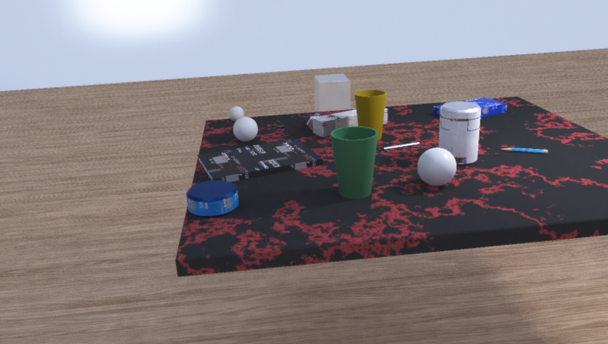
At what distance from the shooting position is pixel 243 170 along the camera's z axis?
1033mm

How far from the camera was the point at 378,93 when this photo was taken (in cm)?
121.6

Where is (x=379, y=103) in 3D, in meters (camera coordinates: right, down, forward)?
(0.164, -0.149, 1.171)

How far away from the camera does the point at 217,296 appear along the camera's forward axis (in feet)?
5.764

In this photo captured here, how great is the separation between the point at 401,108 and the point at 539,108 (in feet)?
1.135

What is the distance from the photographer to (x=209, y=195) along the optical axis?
87.3 centimetres

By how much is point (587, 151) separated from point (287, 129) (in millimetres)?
653

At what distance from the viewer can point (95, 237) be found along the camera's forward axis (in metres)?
2.193

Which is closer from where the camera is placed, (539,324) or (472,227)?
(472,227)

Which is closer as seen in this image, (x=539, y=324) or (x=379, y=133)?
(x=379, y=133)

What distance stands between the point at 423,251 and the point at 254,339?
89.3 centimetres

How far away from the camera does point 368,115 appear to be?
117.9cm

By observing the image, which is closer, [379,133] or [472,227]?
[472,227]

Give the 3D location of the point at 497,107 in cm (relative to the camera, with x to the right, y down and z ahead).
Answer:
(48.3, -16.2, 135.0)

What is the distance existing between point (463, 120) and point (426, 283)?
903 millimetres

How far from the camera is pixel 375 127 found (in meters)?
1.193

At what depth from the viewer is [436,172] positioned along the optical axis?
3.007 ft

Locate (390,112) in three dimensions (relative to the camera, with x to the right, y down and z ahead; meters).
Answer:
(0.227, -0.156, 1.423)

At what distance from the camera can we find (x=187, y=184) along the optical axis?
8.846 ft

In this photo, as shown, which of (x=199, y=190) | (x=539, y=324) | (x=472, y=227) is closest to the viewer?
(x=472, y=227)

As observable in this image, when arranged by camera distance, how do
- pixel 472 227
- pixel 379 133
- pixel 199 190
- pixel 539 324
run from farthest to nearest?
pixel 539 324 → pixel 379 133 → pixel 199 190 → pixel 472 227

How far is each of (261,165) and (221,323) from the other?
754 millimetres

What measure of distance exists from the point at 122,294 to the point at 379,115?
1.120 meters
